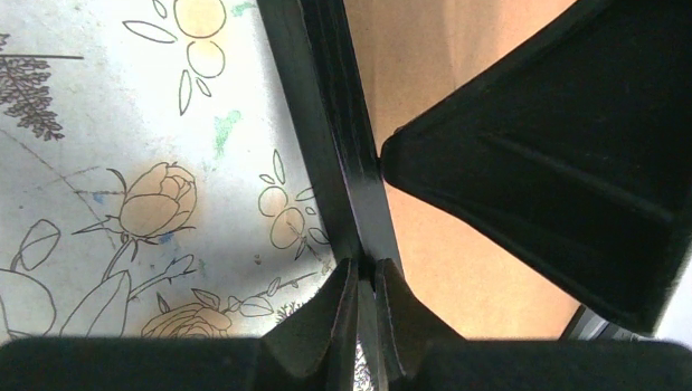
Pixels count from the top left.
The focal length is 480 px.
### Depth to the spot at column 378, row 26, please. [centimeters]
14.4 centimeters

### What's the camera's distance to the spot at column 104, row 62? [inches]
3.9 inches

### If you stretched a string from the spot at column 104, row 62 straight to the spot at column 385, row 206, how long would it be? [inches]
3.3 inches

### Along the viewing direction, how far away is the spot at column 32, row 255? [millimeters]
96 millimeters

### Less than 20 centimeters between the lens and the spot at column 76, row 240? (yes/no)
yes

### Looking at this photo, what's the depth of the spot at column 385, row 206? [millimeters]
149 millimeters

